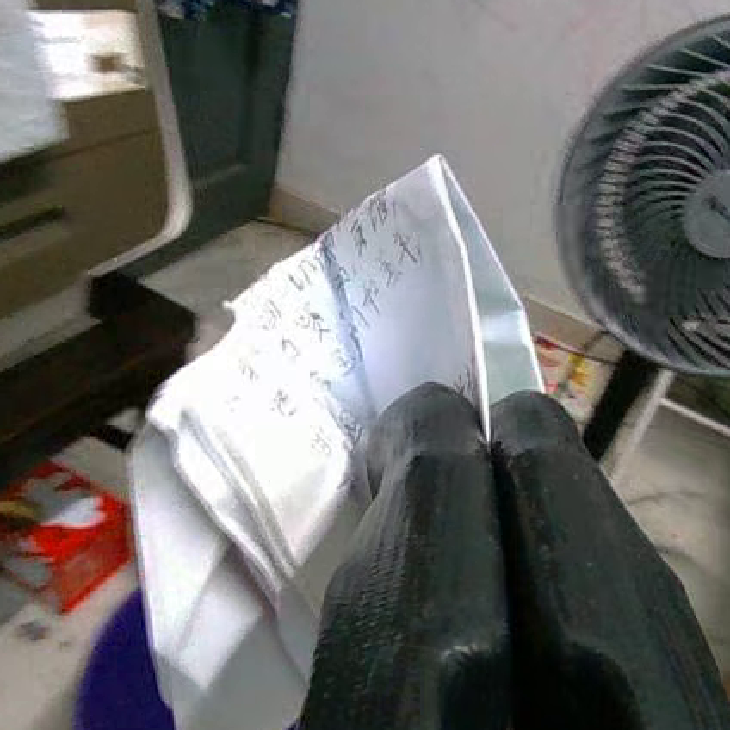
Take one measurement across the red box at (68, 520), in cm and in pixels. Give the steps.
Actual size ≈ 15.0 cm
Endpoints: (7, 573), (102, 491)
Size in pixels = √((102 - 7)² + (573 - 491)²) = 125 px
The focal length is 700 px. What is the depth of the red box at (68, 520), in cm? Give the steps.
Depth = focal length × actual size / size in pixels = 700 × 15.0 / 125 = 84.0 cm
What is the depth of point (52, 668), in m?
0.83
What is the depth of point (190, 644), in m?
0.12
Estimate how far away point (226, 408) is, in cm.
12.8
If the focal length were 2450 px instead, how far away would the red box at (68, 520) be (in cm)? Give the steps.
Depth = focal length × actual size / size in pixels = 2450 × 15.0 / 125 = 294.0 cm
